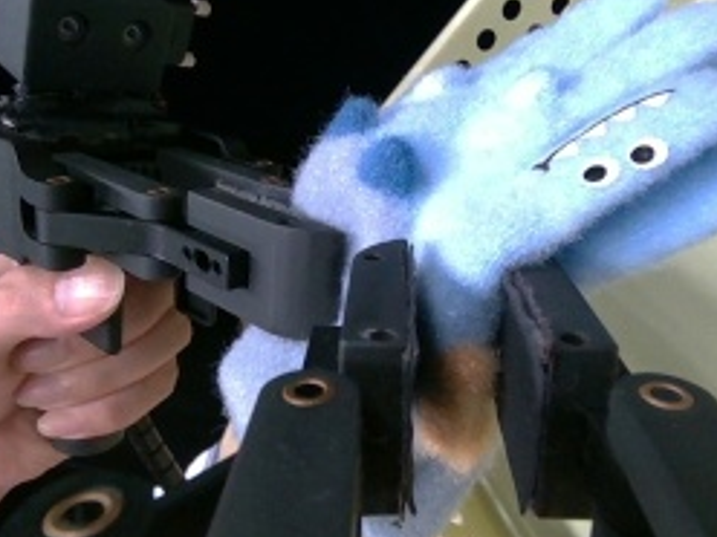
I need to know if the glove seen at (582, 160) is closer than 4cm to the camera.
no
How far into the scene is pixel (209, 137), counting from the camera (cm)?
About 21.3cm from the camera.
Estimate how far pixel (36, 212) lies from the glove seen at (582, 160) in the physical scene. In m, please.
Somewhere around 0.132m.
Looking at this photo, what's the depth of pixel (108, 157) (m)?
Somewhere near 0.185m.
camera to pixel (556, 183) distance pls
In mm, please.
86mm or so.
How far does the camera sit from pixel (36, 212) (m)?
Approximately 0.158m.
